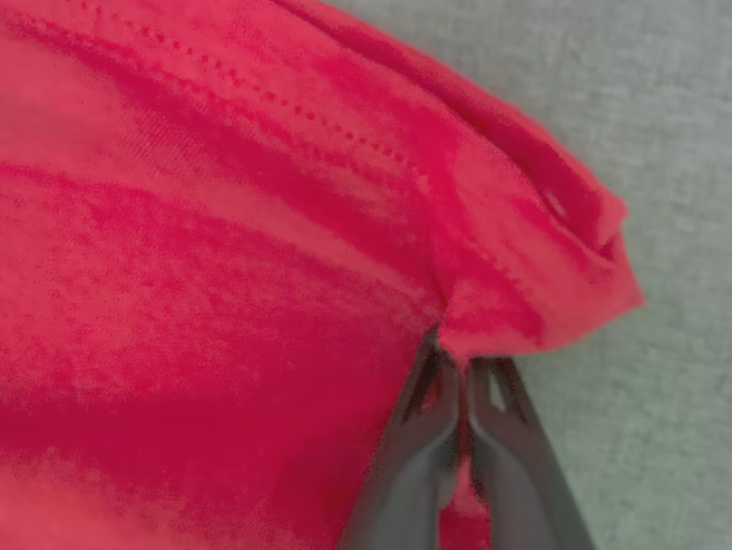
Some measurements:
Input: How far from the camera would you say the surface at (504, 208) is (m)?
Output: About 0.088 metres
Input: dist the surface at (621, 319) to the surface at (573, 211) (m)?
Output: About 0.021 metres
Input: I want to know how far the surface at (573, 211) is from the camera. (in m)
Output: About 0.088 metres
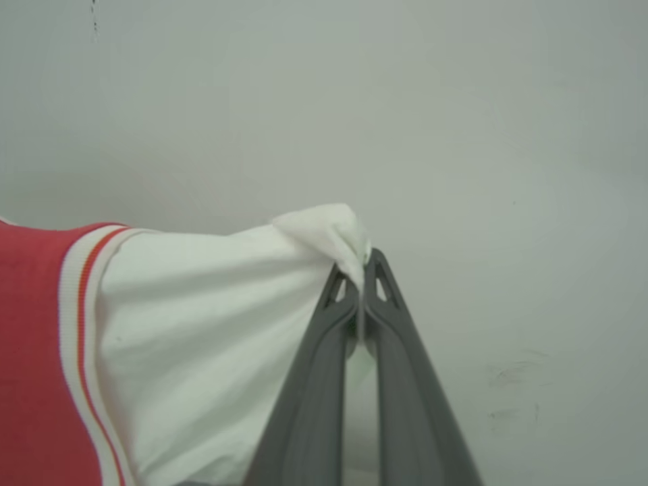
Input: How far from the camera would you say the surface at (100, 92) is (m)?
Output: About 0.430 metres
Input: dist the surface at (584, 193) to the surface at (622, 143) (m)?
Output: About 0.066 metres
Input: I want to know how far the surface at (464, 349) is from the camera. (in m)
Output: About 0.509 metres
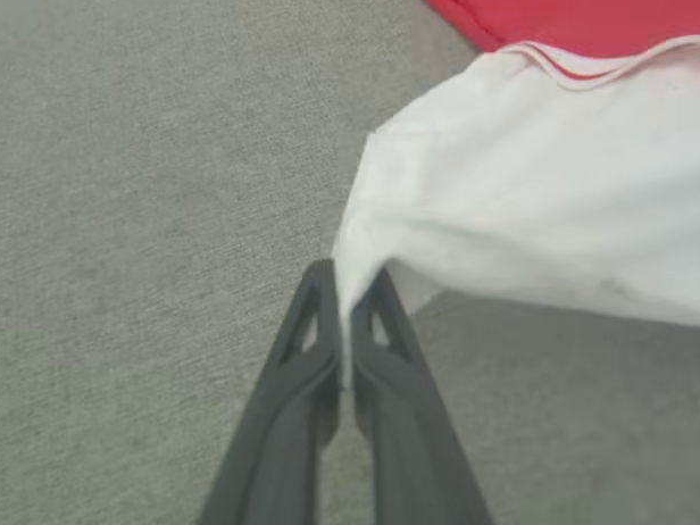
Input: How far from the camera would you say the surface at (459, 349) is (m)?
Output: About 0.165 metres
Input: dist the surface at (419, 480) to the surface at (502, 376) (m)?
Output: About 0.103 metres
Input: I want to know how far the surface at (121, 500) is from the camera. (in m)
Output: About 0.160 metres
